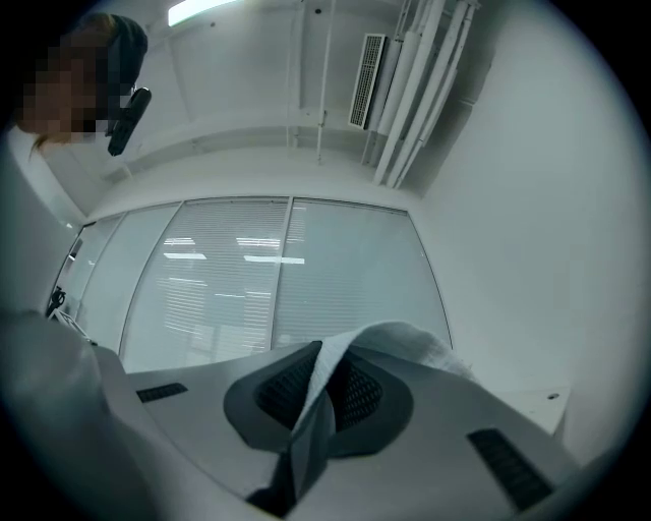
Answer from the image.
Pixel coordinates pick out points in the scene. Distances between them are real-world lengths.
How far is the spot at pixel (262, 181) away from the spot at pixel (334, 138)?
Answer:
Estimated: 47.6 inches.
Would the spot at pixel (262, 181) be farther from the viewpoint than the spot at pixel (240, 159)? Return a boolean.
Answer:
False
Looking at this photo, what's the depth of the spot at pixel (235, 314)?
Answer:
The spot at pixel (235, 314) sits about 29.5 inches away.
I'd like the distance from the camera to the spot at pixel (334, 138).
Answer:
Approximately 69.0 inches.
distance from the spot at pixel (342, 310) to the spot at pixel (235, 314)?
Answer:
Close to 23.1 inches.
